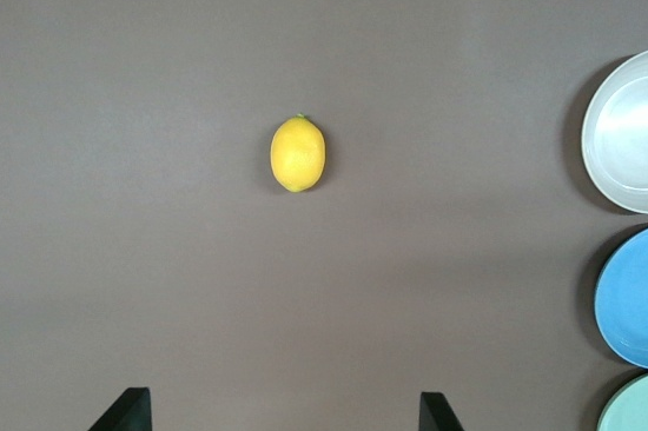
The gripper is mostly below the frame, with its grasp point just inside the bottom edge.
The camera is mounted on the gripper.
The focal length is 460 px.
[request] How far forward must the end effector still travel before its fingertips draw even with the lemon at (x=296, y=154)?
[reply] It's 36.5 centimeters.
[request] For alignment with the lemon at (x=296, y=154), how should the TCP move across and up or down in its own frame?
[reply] Move the gripper 1.1 centimeters left and 12.9 centimeters up.
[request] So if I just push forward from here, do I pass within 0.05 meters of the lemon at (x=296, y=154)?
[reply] No
